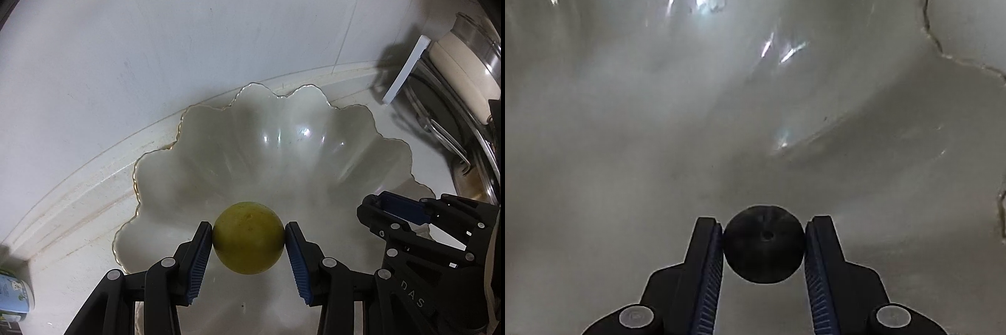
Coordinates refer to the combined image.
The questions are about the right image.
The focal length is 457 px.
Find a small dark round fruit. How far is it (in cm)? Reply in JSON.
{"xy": [762, 243], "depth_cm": 11.4}
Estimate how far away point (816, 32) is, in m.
0.160
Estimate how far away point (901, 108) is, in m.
0.141
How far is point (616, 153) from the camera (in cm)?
17.7
